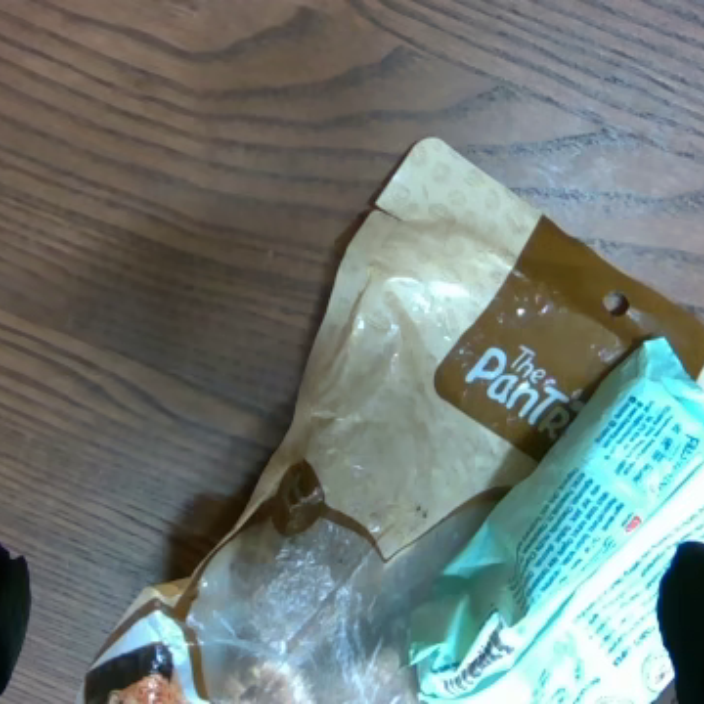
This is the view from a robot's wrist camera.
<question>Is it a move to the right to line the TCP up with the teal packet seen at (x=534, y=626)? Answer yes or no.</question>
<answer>Yes</answer>
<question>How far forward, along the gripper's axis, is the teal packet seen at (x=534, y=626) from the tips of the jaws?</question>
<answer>Approx. 2.0 in</answer>
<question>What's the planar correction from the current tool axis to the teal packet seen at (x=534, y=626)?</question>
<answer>2.3 in right, then 2.8 in down</answer>
